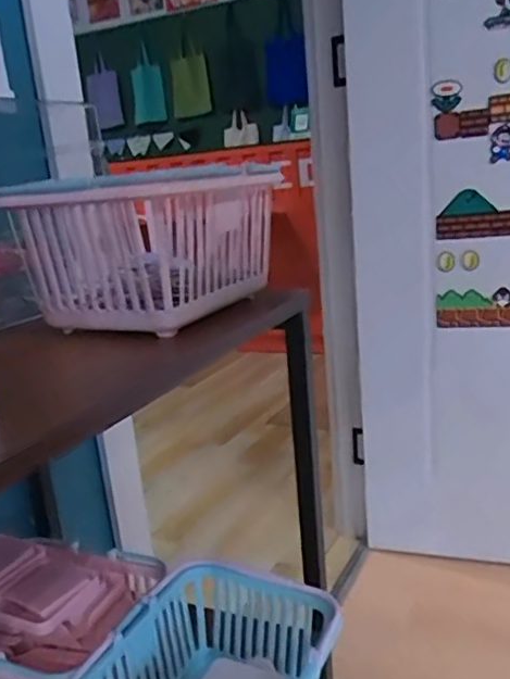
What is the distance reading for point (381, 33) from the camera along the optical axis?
1190 millimetres

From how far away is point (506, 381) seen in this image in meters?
1.381

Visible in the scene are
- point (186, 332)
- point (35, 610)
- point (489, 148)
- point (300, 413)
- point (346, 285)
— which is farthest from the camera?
point (346, 285)

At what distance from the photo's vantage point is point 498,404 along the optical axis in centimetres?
139.6

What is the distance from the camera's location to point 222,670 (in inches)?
15.63

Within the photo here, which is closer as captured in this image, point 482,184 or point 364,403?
point 482,184

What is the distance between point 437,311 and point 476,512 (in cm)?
47.8

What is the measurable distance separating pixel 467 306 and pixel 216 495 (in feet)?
2.806

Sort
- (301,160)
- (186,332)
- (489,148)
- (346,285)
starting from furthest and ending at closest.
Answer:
(301,160) → (346,285) → (489,148) → (186,332)

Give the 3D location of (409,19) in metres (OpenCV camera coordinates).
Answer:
(0.279, -0.578, 1.174)

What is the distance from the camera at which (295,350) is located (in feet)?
1.528

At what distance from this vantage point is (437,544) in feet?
4.754

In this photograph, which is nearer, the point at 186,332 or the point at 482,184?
the point at 186,332

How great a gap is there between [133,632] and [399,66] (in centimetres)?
109.8

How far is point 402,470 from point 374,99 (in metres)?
0.785

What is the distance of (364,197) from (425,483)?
653 mm

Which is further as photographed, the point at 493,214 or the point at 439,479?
the point at 439,479

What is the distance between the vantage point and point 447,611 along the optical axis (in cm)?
132.4

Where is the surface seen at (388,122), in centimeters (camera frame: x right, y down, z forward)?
(25.4, -41.2, 123.0)

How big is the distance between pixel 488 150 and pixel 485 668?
0.979 m

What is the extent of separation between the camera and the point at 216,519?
1.688 meters

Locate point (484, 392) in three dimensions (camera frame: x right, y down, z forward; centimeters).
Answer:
(50.0, 11.6, 139.3)

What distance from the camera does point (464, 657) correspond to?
1.221 metres
